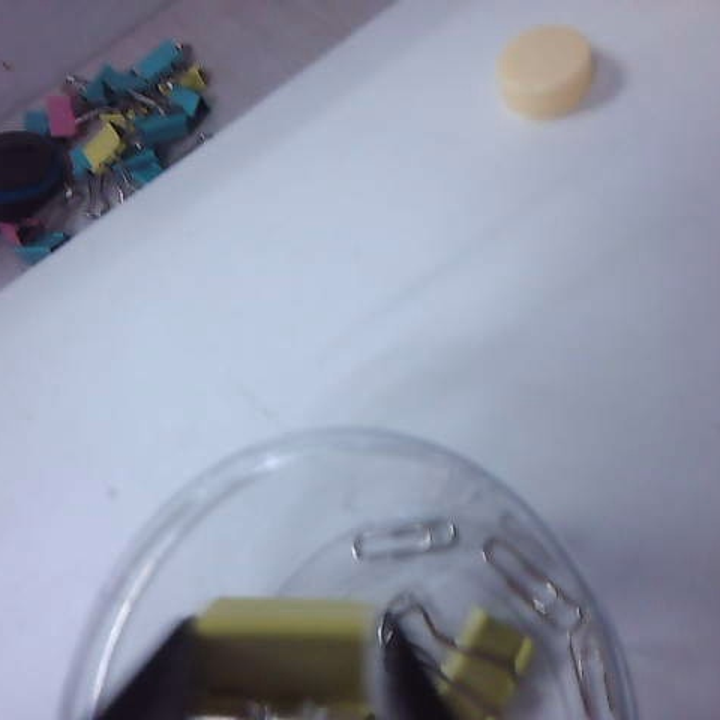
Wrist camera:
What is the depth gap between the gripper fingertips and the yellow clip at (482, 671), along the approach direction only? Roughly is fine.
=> Approximately 4 cm
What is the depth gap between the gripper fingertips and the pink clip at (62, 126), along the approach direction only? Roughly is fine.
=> Approximately 36 cm
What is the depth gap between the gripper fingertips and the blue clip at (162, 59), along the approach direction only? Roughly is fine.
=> Approximately 38 cm
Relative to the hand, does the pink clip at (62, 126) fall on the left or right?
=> Left
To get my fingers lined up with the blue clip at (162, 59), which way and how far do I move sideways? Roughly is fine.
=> Left 12 cm
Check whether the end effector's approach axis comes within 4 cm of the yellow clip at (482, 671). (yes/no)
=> No
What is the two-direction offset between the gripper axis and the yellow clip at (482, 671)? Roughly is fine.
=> Right 4 cm / down 6 cm
